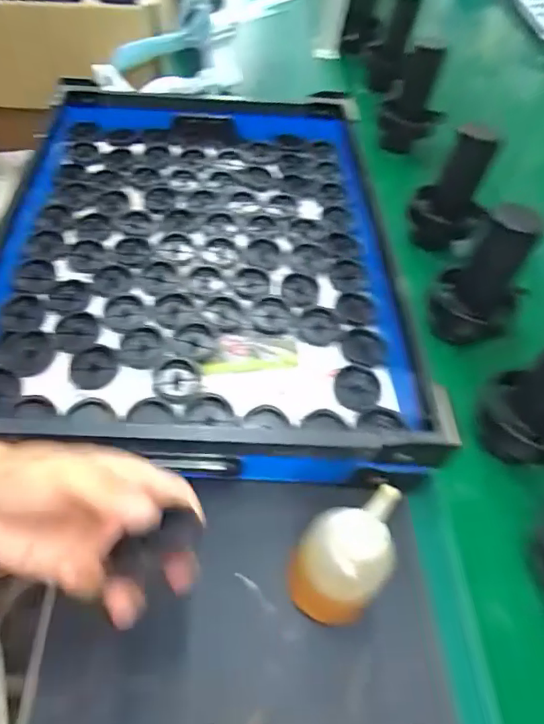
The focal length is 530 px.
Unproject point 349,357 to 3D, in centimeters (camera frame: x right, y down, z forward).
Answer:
(8.1, -0.5, 58.1)

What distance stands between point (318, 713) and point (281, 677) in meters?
0.035

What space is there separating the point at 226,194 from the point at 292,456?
448 mm

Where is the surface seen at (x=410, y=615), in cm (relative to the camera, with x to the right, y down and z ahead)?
(10.6, 19.7, 43.4)

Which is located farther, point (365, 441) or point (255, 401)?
point (255, 401)

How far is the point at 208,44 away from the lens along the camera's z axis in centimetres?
98.2

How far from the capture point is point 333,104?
2.765ft

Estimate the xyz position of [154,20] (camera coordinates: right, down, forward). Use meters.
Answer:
(-0.216, -0.627, 0.941)

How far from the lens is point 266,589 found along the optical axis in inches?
17.36

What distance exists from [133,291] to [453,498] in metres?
0.438

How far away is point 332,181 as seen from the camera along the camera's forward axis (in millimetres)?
791

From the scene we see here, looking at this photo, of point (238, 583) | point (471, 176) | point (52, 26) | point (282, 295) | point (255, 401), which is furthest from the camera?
point (52, 26)

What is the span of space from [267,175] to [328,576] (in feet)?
1.925

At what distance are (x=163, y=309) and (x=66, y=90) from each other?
0.454m

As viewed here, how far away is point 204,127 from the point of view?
2.745 ft

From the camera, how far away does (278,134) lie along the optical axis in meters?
0.879

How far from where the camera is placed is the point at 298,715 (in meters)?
0.408

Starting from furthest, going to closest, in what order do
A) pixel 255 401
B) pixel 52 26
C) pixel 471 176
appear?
pixel 52 26, pixel 471 176, pixel 255 401

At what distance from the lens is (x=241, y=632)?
42.8cm

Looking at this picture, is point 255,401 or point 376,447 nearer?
point 376,447

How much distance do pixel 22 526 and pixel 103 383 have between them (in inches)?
9.74

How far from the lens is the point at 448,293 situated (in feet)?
2.145

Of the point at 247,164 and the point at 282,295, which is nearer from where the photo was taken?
the point at 282,295
